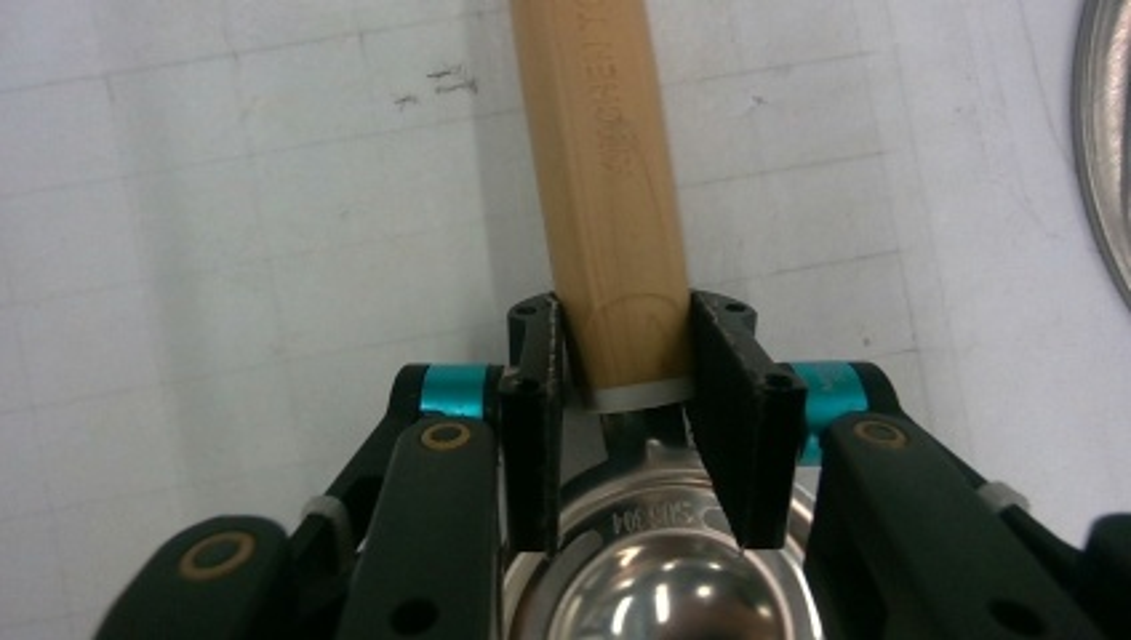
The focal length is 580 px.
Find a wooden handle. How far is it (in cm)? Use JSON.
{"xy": [588, 62], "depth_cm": 8.3}
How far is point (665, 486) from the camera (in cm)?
8.4
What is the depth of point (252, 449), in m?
0.106
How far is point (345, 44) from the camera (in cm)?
10.8
